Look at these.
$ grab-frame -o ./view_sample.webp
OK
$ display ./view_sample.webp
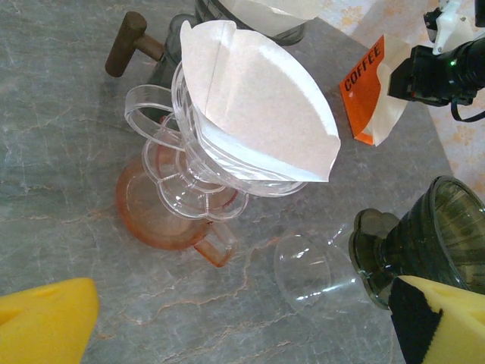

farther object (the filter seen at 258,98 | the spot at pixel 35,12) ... the spot at pixel 35,12
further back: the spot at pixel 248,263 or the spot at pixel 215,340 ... the spot at pixel 248,263
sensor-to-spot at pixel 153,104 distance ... 6.4 in
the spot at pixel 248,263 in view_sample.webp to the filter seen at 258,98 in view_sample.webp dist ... 8.3 in
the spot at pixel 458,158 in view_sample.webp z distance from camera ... 30.4 in
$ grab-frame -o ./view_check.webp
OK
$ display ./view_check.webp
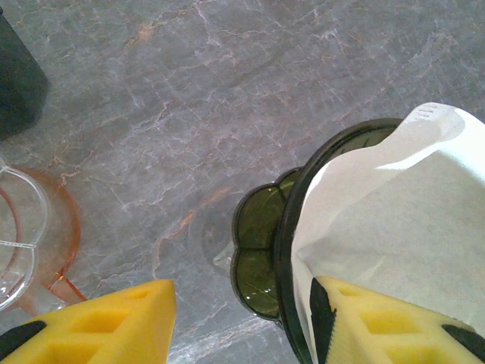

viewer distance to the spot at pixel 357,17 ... 14.2 in
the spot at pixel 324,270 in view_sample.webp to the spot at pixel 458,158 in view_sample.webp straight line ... 24.8 in
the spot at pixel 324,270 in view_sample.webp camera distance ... 15.2 in
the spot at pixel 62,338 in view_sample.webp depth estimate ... 3.1 in
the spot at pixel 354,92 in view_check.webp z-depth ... 13.5 in
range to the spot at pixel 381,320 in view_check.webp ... 2.8 in
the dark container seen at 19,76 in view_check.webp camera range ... 8.1 in
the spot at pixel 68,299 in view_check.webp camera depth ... 9.0 in
